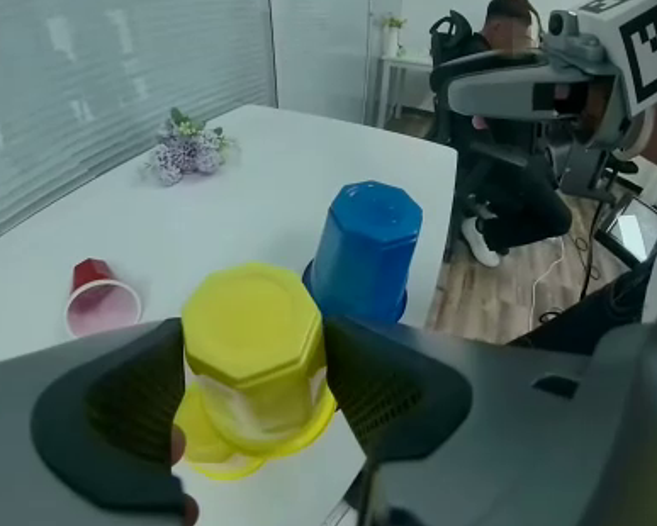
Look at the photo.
How far away from the viewer does the yellow cup at pixel [252, 345] sit?
Approximately 0.071 m.
Tell me if pixel [167, 2] is beyond 0.2 m from the camera. Return a boolean.
True
Measure pixel [224, 184] to the yellow cup at pixel [252, 345], straight line.
Approximately 0.354 m.
